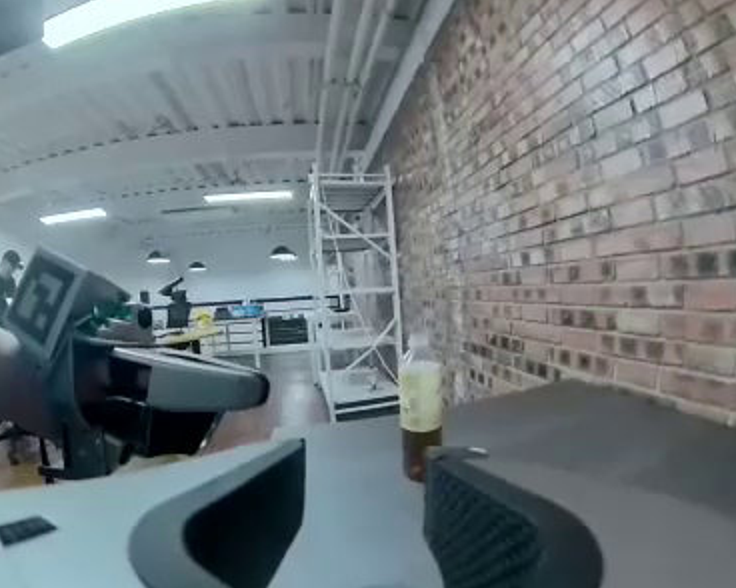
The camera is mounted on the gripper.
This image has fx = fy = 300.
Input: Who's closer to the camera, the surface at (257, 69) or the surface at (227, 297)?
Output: The surface at (257, 69)
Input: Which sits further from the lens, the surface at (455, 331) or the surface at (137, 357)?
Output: The surface at (455, 331)
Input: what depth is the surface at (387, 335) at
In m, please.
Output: 2.30 m
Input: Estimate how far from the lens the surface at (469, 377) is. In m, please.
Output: 1.34 m
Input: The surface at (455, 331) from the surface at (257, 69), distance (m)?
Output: 2.58 m
